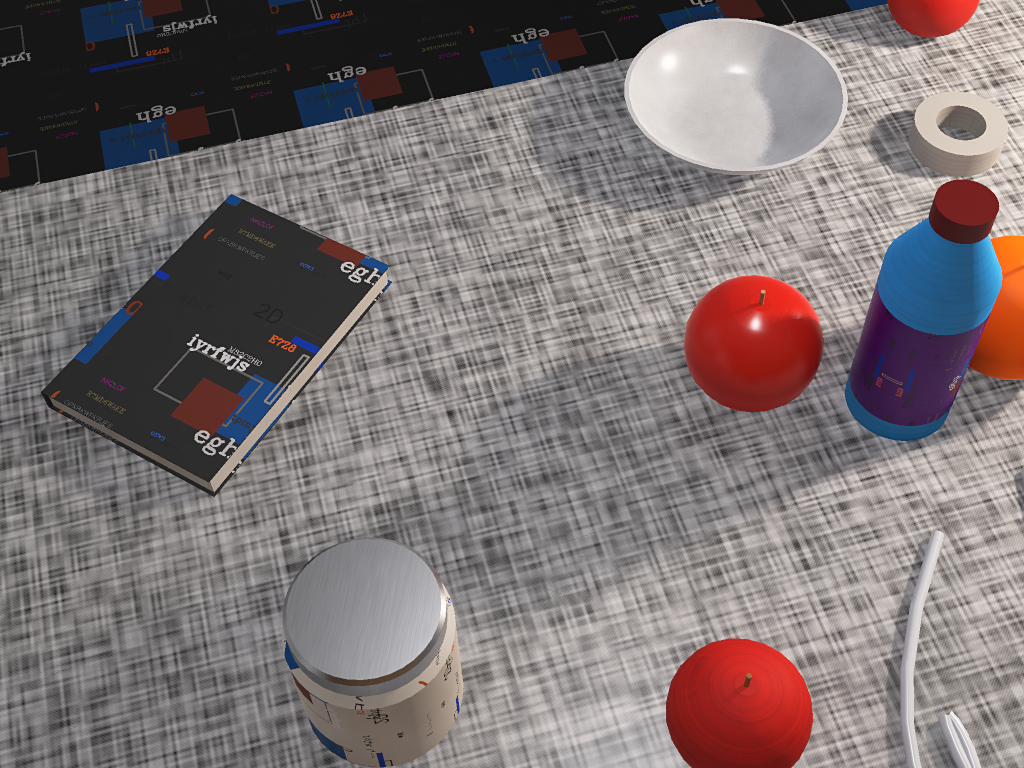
<question>What's the spatial distance between the jar at (373, 651) and the spot at (462, 621) (millimeters)? Number only.</question>
<answer>119</answer>
<question>Compare the spot at (589, 407) with the jar at (373, 651): which one is closer to the camera?</question>
<answer>jar at (373, 651)</answer>
<question>Depth of the spot at (854, 512) from the viewer (millimeters)? Number only.</question>
<answer>740</answer>
<question>So which is further, the bottle at (926, 316) or the bowl at (735, 96)?</question>
<answer>bowl</answer>
<question>Roughly how far is the bottle at (926, 316) from the book at (218, 342) in the actual scene (millimeters)? Number only.</question>
<answer>394</answer>
<question>So how far away from us is the book at (218, 342) in this picture (millimeters)? Number only.</question>
<answer>797</answer>
<question>Would you say the spot at (713, 272) or the spot at (576, 581) is farther from the camera?</question>
<answer>spot at (713, 272)</answer>
